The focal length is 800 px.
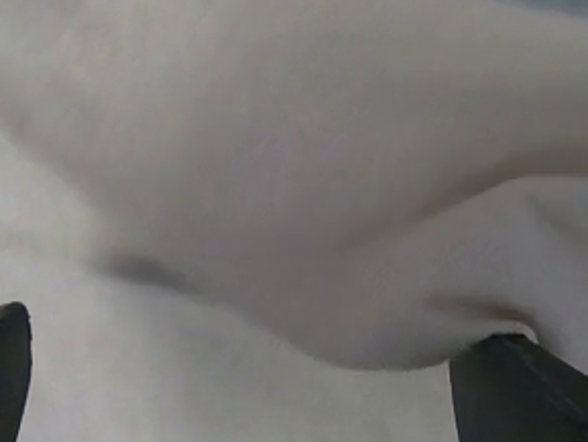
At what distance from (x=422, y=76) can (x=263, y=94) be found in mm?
29

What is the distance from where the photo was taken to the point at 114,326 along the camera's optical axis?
0.18 m

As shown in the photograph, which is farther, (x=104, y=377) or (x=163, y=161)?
(x=104, y=377)

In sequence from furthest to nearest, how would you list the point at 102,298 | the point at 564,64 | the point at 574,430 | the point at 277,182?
the point at 102,298, the point at 277,182, the point at 564,64, the point at 574,430

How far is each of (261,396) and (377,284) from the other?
39 mm

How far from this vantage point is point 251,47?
0.479 ft

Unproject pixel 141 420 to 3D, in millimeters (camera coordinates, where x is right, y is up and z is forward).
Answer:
(-36, -46, 185)

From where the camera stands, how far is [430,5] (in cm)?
13.6

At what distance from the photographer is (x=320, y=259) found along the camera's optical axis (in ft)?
0.52

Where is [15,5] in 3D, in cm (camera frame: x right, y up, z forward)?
(-5.5, 4.2, 15.5)

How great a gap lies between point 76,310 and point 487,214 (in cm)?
9.2

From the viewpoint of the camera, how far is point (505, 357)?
0.12 m

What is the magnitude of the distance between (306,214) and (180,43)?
40 mm

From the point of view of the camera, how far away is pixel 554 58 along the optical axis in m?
0.13

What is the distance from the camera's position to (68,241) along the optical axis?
17.2cm

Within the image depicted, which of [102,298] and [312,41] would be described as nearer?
[312,41]

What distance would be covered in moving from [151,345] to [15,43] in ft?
0.23

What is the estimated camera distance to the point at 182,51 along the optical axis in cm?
15.0

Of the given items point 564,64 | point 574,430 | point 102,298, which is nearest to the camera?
point 574,430

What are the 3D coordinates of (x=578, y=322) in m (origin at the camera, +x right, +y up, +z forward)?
(0.052, -0.019, 0.148)

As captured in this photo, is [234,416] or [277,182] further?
[234,416]

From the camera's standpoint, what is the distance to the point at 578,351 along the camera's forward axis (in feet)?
0.49
